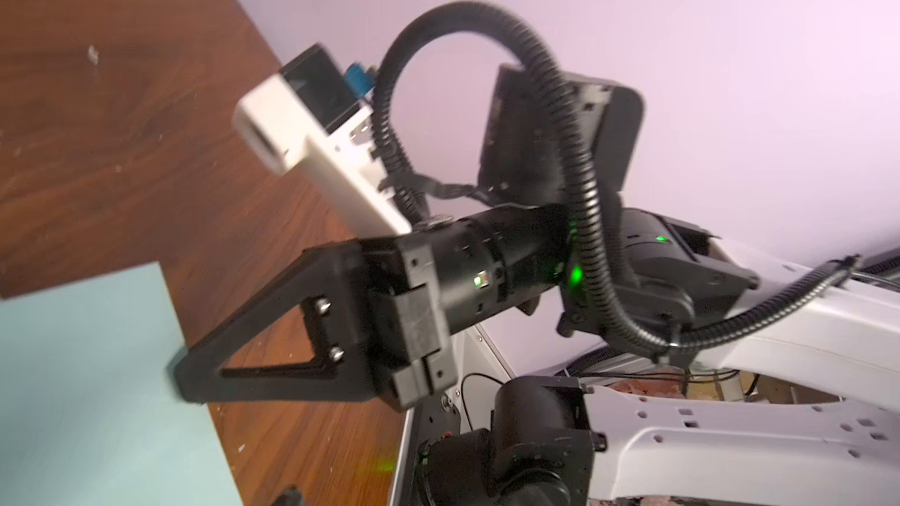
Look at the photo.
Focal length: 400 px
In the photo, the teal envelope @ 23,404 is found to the left of the gripper.
